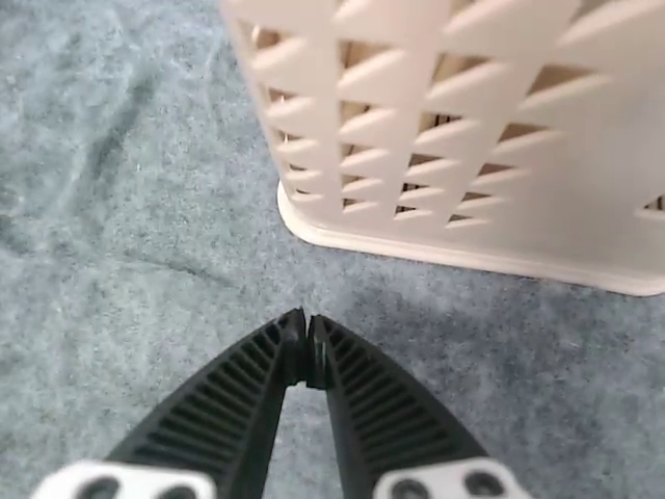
1. Find the depth of the point at 304,121. Measure in inches.
3.8
2. What distance is the point at 286,456 from the camera at? Measure in inches.
5.7
3. depth from camera for the point at 421,113
Measure in inches.
3.4
4. the point at 527,181 further from lens than the point at 618,373
No
5. Estimate how far from the lens the point at 429,234 is. Measure in inches.
5.8
